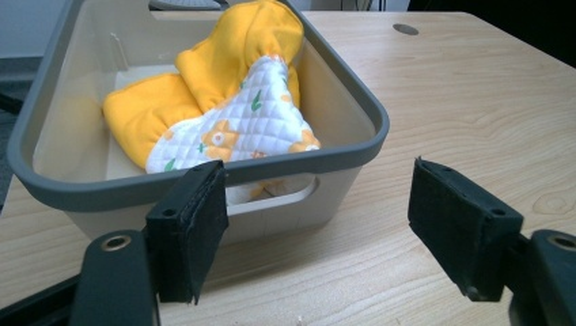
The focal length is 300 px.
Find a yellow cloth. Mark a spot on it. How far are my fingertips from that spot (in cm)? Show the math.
Where the fingertips would meet: at (313, 182), depth ≈ 11.4 cm
Yellow cloth: at (258, 30), depth ≈ 21.8 cm
Forward = object depth - fingertip depth = 21.8 - 11.4 = 10.4 cm
Right of the fingertips ≈ -3.1 cm
Down from the fingertips ≈ -10.6 cm
Distance = √(forward² + right² + down²) = √(10.4² + (-3.1)² + (-10.6)²) = 15.2 cm
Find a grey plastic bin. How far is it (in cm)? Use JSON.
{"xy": [117, 44], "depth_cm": 30.5}
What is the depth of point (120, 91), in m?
0.24
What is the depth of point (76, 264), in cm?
18.3
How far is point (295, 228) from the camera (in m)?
0.21
